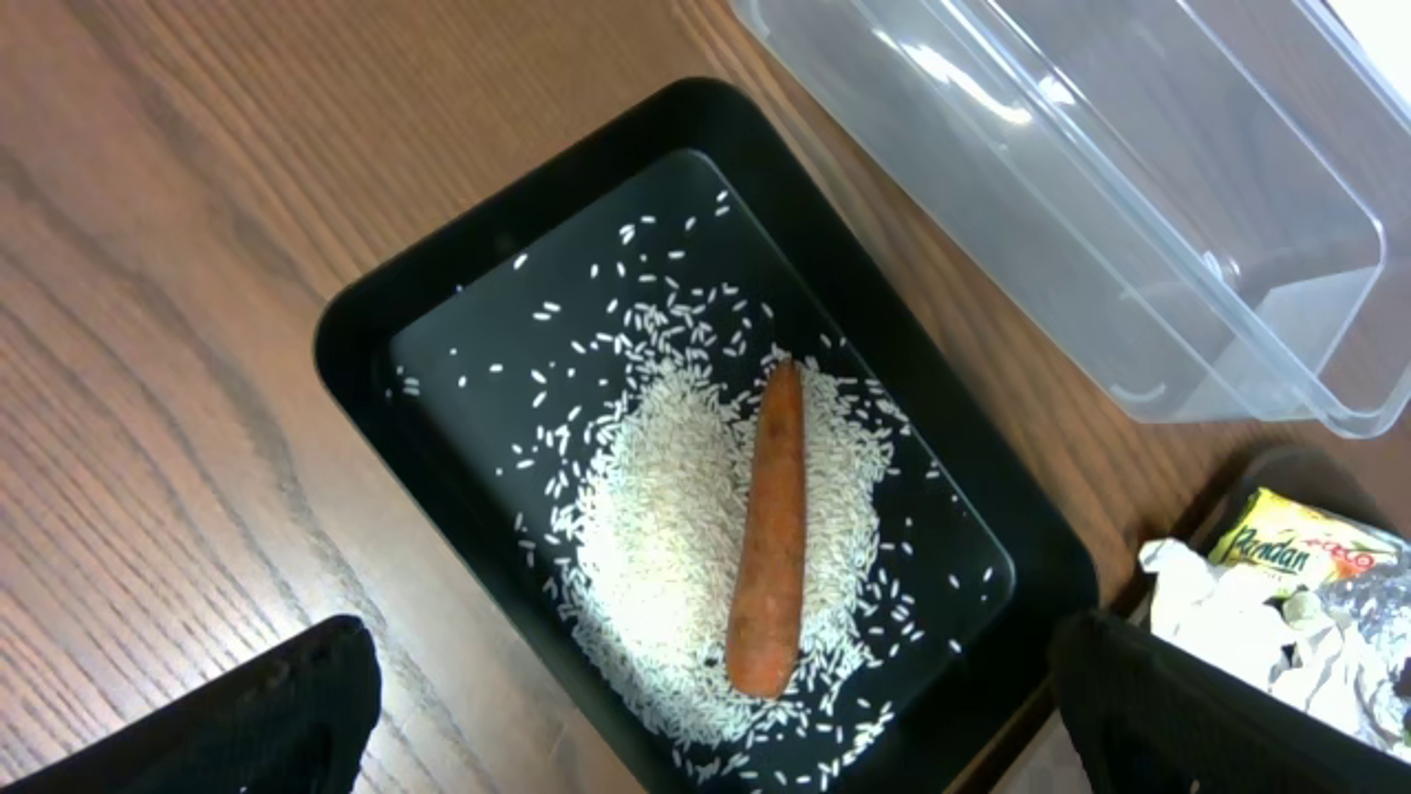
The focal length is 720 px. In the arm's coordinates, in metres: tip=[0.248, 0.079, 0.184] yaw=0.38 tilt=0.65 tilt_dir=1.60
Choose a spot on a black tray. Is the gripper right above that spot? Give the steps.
Black tray: at (693, 146)
Spot straight below the gripper: (583, 552)
Offset right in the image ≈ 0.040 m
Offset up in the image ≈ 0.169 m
Image right, in the arm's axes = (cos(yaw), sin(yaw)) = (cos(0.38), sin(0.38)) = (0.929, 0.371)
Image up, in the arm's axes = (-sin(yaw), cos(yaw)) = (-0.371, 0.929)
Move = offset right × image right + offset up × image up = 0.040 × (0.929, 0.371) + 0.169 × (-0.371, 0.929) = (-0.026, 0.172) m
Target = tip + move = (0.248, 0.079) + (-0.026, 0.172) = (0.222, 0.251) m
Distance to move = √((-0.026)² + 0.172²) = 0.174 m
Lined up (within 0.02 m)? 0.174 ≥ 0.02, so no
